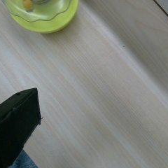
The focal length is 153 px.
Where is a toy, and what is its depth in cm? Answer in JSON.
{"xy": [42, 14], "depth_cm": 17.1}
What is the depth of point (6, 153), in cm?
6.1
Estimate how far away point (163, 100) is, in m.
0.22
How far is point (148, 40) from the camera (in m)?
0.22
